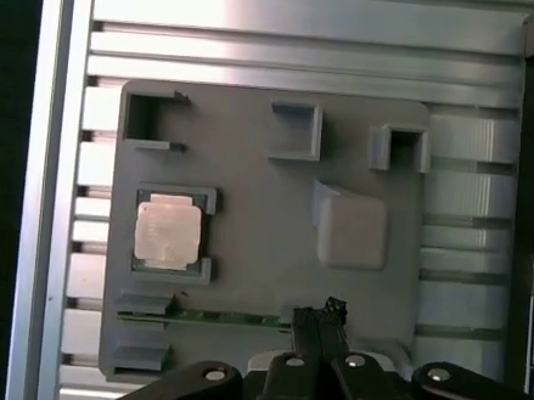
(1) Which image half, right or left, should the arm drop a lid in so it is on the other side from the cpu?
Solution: Right.
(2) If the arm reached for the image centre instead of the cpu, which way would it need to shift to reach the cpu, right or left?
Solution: Left.
